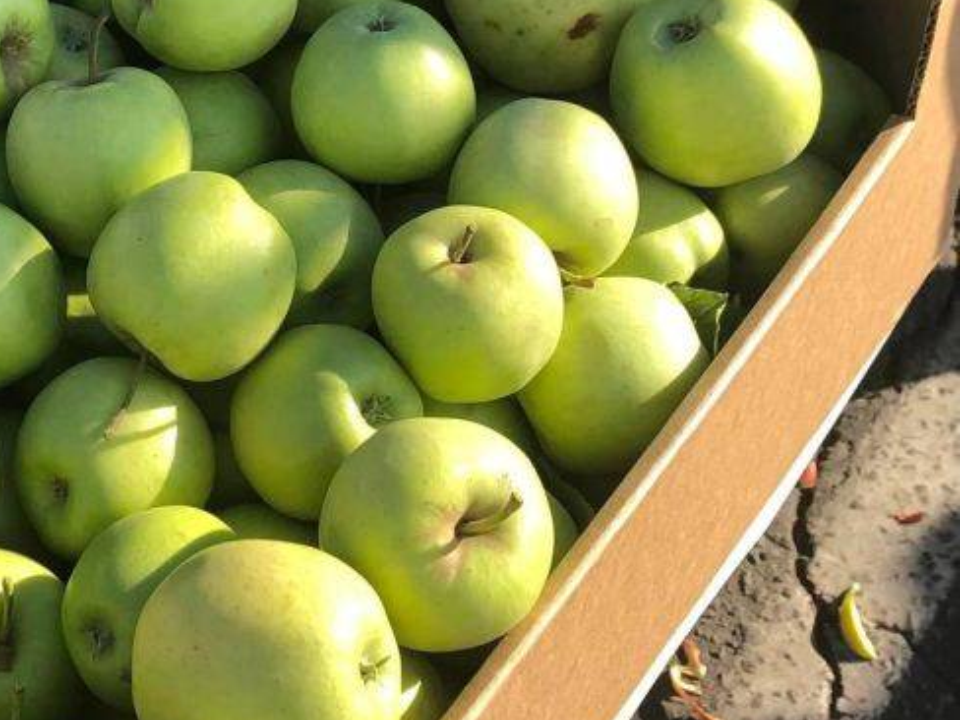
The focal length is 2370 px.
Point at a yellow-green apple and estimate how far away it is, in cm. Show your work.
Pixel: (109, 451)
Opposite edges: (20, 494), (197, 408)
Size in the image = sqrt((197 - 20)**2 + (494 - 408)**2) = 197 px
Real size ~ 6.6 cm
Distance from the camera = focal length * real size / size in the image = 2370 * 6.6 / 197 = 79.4 cm
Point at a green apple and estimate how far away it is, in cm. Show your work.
Pixel: (441, 530)
Opposite edges: (370, 439), (512, 624)
Size in the image = sqrt((512 - 370)**2 + (624 - 439)**2) = 233 px
Real size ~ 7.3 cm
Distance from the camera = focal length * real size / size in the image = 2370 * 7.3 / 233 = 74.3 cm
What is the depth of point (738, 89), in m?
0.864
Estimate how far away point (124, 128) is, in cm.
83.2
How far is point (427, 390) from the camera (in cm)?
80.8
